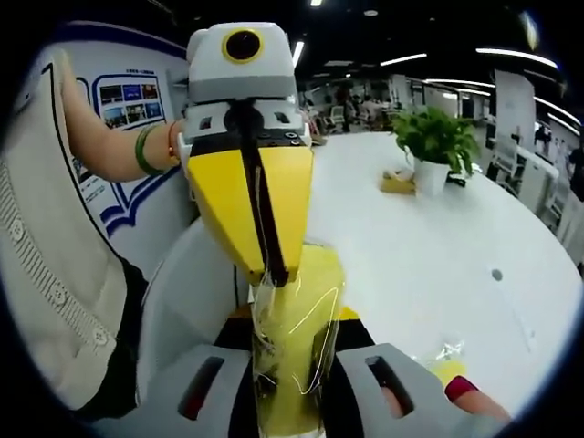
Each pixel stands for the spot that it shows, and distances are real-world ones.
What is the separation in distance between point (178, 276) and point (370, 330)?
14.23 inches

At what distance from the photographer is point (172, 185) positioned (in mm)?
1839

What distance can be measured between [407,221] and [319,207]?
29.4 cm

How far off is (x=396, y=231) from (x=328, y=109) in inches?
223.11

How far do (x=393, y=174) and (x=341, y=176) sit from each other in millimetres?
260

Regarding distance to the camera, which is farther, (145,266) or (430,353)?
(145,266)

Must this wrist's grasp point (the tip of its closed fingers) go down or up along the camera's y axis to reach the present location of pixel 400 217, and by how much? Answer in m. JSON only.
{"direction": "up", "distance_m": 0.050}

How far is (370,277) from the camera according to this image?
1.238 feet

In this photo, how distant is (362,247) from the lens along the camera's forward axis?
1.502 ft

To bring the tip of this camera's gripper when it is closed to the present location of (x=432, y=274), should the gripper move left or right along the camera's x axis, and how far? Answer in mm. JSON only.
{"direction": "right", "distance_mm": 303}

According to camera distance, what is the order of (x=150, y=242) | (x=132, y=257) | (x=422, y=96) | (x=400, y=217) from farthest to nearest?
1. (x=422, y=96)
2. (x=150, y=242)
3. (x=132, y=257)
4. (x=400, y=217)

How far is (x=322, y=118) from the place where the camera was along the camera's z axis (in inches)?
206.40

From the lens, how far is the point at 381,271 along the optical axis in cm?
38.5

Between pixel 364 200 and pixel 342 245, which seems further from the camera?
pixel 364 200

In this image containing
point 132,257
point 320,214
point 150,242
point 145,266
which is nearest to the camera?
point 320,214

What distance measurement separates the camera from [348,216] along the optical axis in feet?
1.896

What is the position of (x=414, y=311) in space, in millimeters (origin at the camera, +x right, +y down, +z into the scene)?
(231, 183, 282)

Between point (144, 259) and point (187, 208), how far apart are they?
0.934 meters

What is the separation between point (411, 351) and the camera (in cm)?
21.8

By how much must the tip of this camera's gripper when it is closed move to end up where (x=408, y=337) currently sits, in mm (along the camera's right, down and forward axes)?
(190, 157, 116)

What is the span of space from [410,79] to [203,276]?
6.168 metres

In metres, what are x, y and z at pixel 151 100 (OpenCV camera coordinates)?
(-1.523, -1.231, 1.360)

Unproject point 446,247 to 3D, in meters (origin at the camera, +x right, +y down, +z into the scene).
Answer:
(0.401, 0.084, 0.384)

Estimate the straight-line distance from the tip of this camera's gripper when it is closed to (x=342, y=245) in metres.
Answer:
0.370

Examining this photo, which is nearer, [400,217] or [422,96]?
[400,217]

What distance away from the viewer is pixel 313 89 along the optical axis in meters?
4.762

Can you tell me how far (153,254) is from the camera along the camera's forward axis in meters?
1.449
